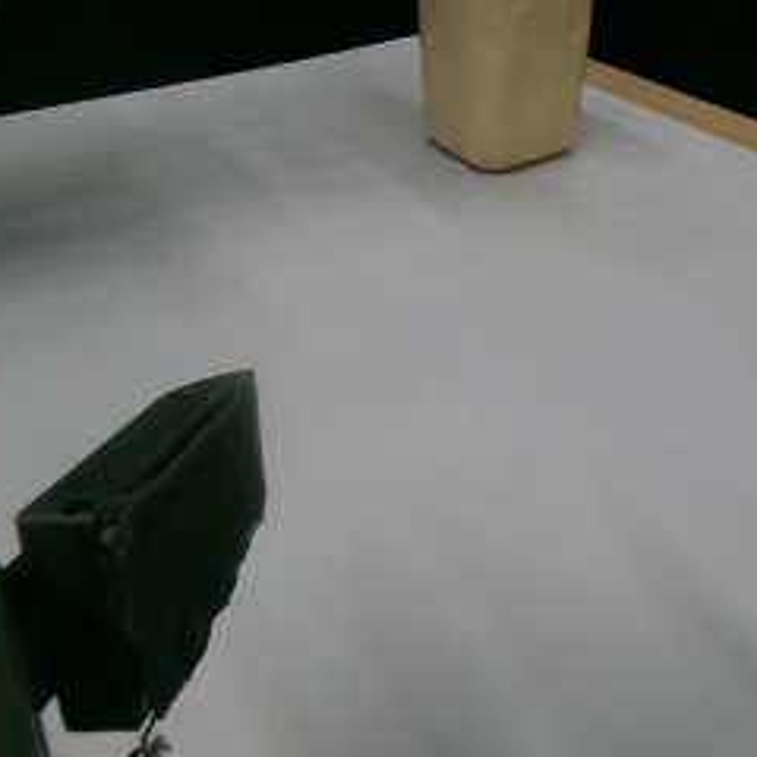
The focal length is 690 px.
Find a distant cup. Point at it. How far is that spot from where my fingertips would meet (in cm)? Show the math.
Where the fingertips would meet: pixel (526, 417), depth ~ 11.2 cm
Distant cup: pixel (503, 80), depth ~ 38.4 cm
Forward = object depth - fingertip depth = 38.4 - 11.2 = 27.2 cm
Right of the fingertips ~ 0.9 cm
Down from the fingertips ~ -17.4 cm
Distance = sqrt(forward**2 + right**2 + down**2) = sqrt(27.2**2 + 0.9**2 + (-17.4)**2) = 32.3 cm
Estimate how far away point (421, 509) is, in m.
0.23
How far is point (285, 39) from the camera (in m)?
0.66
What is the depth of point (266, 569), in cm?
21.7
